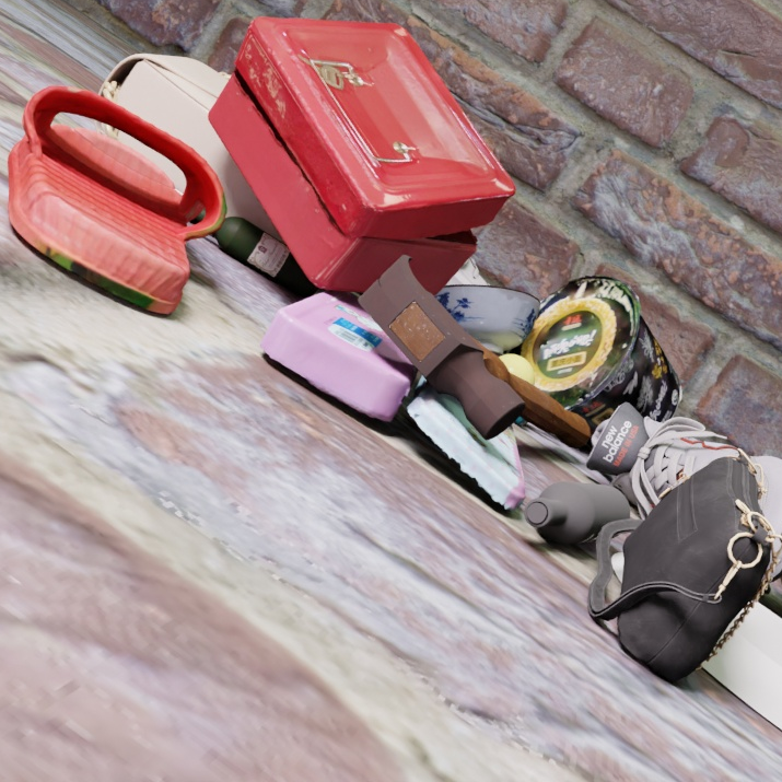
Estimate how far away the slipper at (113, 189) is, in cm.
49.6
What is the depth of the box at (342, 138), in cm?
63.1
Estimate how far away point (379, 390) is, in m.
0.545
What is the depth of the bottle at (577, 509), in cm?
49.2
